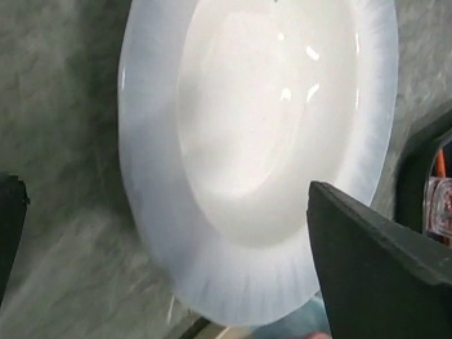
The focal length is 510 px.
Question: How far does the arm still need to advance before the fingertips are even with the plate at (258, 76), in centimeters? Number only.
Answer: 7.8

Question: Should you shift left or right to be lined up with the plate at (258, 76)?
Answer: right

